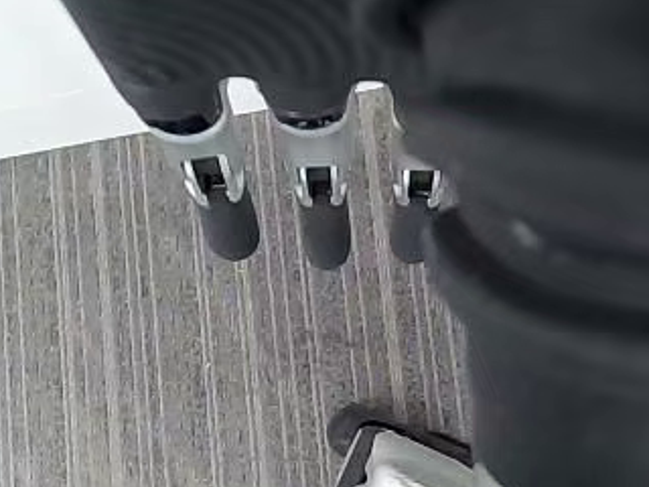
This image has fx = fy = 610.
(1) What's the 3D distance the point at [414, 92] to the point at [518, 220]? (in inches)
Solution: 0.8 in.
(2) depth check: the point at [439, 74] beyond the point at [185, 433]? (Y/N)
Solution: N.
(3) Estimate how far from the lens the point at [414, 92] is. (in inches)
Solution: 2.9 in.
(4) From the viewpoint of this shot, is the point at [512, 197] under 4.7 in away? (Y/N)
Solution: Y.
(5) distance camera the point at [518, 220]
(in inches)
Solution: 2.7 in.
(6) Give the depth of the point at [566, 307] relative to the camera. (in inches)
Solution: 2.5 in.
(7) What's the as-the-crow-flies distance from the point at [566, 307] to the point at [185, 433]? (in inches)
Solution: 24.2 in.
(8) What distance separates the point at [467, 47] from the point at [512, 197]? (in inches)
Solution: 0.6 in.
